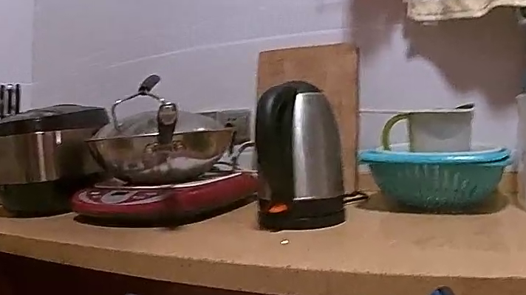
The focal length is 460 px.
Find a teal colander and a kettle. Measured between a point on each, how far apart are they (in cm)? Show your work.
Teal colander: pixel (420, 181), depth ≈ 75.1 cm
Kettle: pixel (297, 137), depth ≈ 68.5 cm
Difference across the image ≈ 22.2 cm
Depth difference = 75.1 − 68.5 = 6.6 cm
Total distance = √(difference across the image² + depth difference²) = √(22.2² + 6.6²) = 23.2 cm
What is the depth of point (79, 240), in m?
0.688
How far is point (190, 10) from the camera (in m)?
1.174
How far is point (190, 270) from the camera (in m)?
0.577
